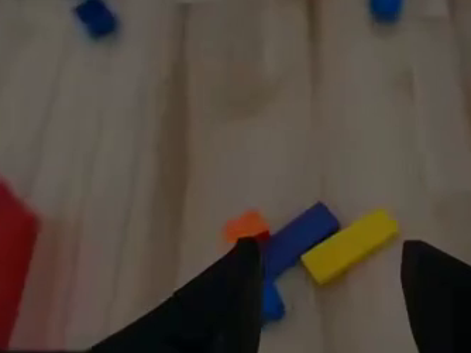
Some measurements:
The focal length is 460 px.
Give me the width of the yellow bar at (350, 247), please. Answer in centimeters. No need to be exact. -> It measures about 3 cm.
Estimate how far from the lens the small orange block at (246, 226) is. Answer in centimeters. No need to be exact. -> Somewhere near 34 cm.
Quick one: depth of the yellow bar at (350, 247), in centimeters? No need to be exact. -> Approximately 34 cm.
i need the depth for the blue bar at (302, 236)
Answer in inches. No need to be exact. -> Close to 14 in.
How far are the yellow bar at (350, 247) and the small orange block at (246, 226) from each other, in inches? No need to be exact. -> It's about 3 in.
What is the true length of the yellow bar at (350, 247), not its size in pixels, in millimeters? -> That's around 76 mm.
